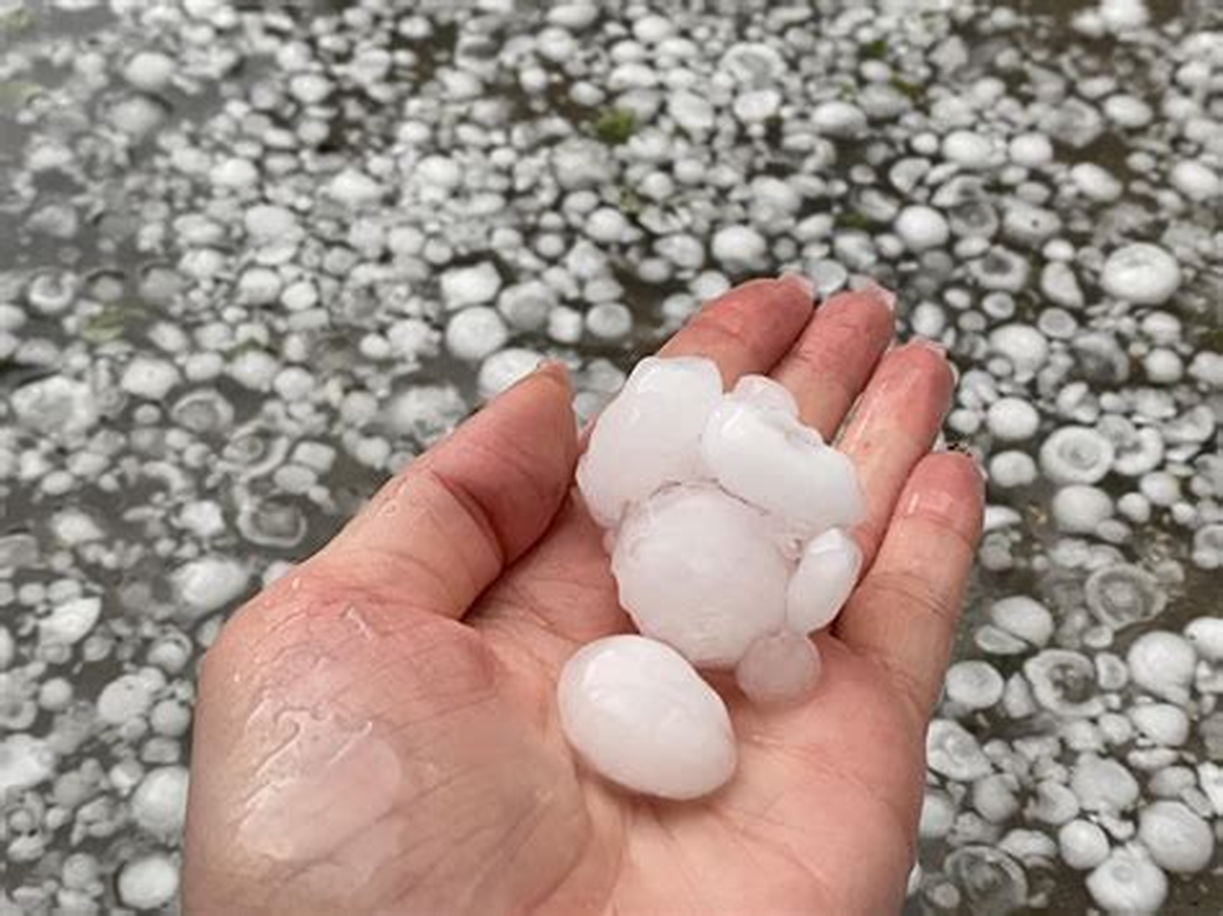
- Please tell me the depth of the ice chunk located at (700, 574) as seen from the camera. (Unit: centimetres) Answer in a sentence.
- Looking through the camera, the ice chunk located at (700, 574) is about 38.8 centimetres away.
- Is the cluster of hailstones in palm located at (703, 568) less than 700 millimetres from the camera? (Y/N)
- Y
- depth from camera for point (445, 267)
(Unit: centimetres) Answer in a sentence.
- Relative to the camera, point (445, 267) sits at a depth of 51.2 centimetres.
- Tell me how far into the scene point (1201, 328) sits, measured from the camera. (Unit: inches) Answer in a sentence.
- The distance from the camera to point (1201, 328) is 19.8 inches.
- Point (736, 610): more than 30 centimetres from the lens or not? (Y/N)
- Y
